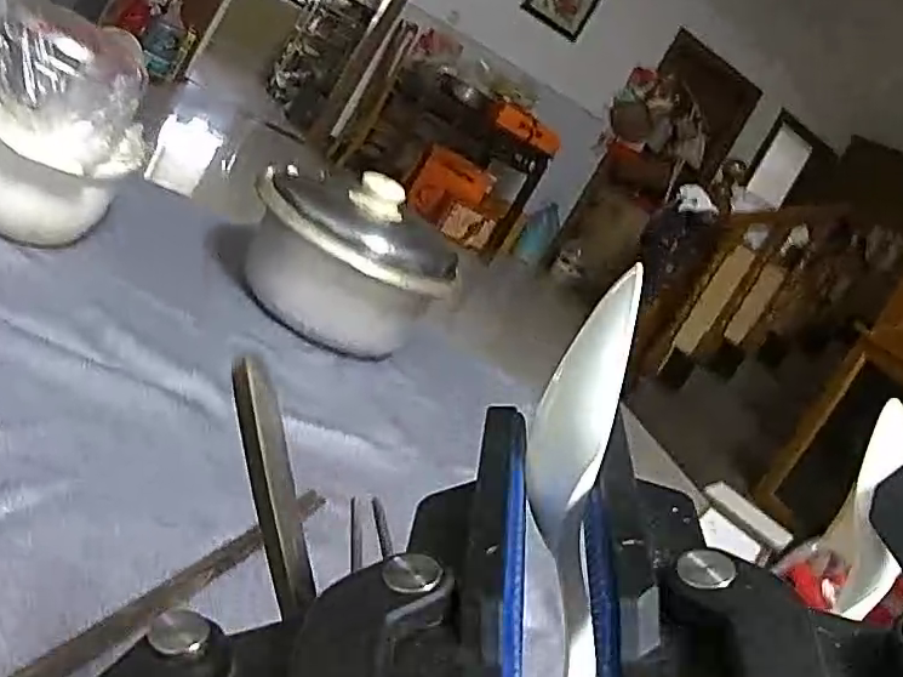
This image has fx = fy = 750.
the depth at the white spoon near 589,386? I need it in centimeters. 11.4 cm
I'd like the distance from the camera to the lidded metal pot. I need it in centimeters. 59.9 cm
